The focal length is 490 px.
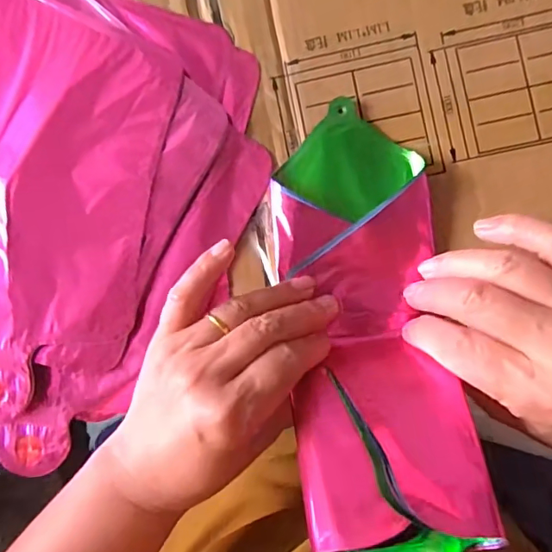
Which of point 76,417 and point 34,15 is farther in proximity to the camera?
point 34,15

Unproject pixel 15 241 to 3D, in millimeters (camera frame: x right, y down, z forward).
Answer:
(-145, -19, 267)

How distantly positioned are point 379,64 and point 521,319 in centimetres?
16.5

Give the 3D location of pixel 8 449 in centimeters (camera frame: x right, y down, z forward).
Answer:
(-15.2, 9.8, 26.2)

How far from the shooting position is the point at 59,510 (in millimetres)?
230

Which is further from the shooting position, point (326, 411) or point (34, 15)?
point (34, 15)

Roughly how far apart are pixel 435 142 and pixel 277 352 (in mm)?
150

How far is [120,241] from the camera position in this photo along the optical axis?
0.882 feet

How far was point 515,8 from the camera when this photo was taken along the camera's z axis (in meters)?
0.289

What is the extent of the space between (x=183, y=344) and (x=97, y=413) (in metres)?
0.081

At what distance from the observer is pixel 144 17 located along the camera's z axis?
29.5 centimetres

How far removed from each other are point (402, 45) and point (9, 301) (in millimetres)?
260

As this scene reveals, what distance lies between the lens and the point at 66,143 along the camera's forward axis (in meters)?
0.275

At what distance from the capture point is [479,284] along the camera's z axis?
21.6cm

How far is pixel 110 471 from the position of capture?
232 millimetres

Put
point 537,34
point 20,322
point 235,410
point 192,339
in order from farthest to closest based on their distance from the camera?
point 537,34 → point 20,322 → point 192,339 → point 235,410

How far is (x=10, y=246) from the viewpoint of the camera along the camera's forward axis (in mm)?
267

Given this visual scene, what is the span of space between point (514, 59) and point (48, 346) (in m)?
0.299

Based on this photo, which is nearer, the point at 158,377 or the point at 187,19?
the point at 158,377

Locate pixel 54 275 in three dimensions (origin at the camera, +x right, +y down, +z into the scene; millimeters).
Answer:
(-121, 0, 263)

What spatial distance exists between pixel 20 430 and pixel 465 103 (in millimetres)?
308

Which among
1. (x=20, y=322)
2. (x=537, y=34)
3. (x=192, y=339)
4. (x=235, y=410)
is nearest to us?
(x=235, y=410)

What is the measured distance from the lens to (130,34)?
28.9 centimetres
